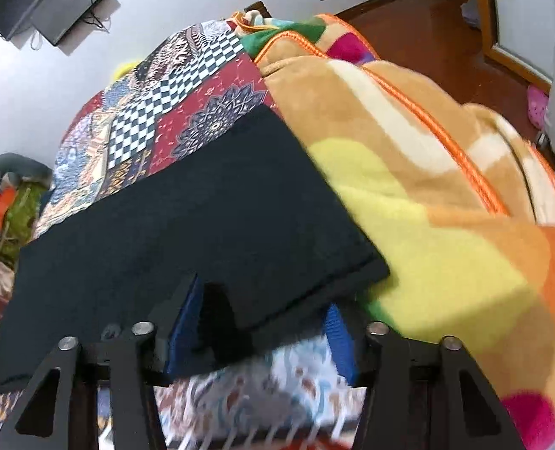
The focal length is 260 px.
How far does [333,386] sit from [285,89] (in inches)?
9.77

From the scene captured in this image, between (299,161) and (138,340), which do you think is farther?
(299,161)

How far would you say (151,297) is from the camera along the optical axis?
14.2 centimetres

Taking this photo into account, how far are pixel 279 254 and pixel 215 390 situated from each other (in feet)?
0.253

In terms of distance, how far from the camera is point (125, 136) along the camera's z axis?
347 millimetres

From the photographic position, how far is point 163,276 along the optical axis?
148 millimetres

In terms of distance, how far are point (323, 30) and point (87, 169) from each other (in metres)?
0.412

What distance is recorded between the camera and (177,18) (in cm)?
101.6

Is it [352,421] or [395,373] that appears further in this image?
[352,421]

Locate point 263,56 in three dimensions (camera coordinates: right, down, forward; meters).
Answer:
(-0.013, -0.207, 0.274)

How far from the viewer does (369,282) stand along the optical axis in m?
0.113

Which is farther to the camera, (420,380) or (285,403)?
(285,403)

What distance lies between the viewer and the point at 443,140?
14.2cm

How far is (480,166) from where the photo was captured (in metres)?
0.127

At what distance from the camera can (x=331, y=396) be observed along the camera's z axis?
94mm

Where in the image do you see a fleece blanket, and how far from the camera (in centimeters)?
[456,197], 12.6 centimeters

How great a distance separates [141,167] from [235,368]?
0.282m

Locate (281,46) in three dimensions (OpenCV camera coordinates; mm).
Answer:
(9, -214, 262)
